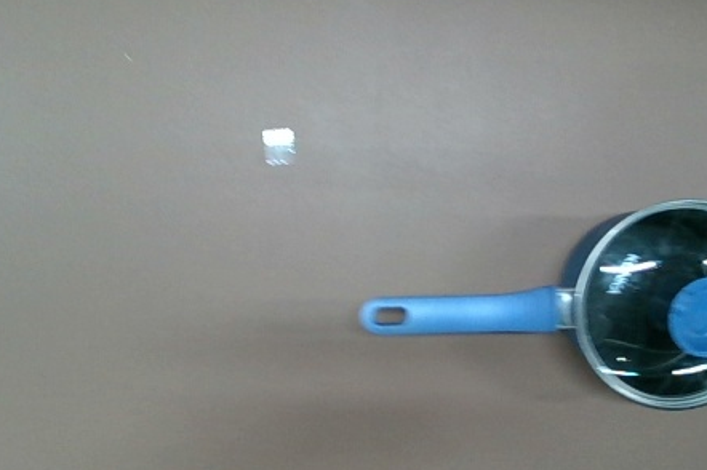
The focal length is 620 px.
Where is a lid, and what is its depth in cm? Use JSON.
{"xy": [650, 301], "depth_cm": 51.1}
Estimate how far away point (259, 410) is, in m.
0.594
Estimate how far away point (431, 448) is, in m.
0.597
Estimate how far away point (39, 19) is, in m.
0.561
